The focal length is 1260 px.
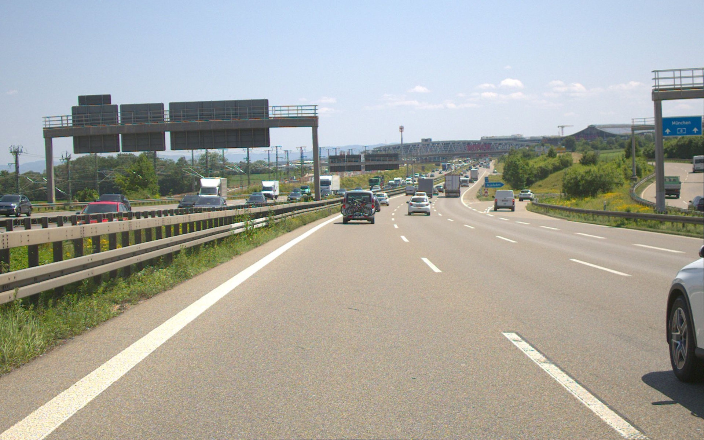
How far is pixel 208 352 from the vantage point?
12514 millimetres

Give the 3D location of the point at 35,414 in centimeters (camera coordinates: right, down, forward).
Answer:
(-225, 141, 899)

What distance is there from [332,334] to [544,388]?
170 inches

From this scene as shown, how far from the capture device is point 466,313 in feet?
56.4

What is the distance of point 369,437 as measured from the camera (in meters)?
8.19

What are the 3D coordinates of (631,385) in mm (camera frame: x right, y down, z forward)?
(2396, 1428, 10657)

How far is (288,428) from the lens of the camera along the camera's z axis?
8.55 m

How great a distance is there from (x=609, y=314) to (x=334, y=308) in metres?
3.79

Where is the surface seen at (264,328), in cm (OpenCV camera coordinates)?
(-102, 134, 1502)

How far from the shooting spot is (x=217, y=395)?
392 inches

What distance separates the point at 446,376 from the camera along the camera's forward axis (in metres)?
11.1

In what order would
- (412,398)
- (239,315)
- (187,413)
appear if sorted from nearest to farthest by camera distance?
1. (187,413)
2. (412,398)
3. (239,315)

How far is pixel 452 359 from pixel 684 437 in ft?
13.4

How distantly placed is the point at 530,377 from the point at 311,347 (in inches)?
112

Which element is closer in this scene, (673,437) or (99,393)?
(673,437)

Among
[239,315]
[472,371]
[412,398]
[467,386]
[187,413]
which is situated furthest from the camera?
[239,315]

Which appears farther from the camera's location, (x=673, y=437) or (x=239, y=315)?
(x=239, y=315)

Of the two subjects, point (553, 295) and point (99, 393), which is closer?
point (99, 393)

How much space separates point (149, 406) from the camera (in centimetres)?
935

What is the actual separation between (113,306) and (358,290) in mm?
5472

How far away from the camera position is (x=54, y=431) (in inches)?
328

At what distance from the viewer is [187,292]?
66.7 feet

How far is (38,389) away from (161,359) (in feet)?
6.88
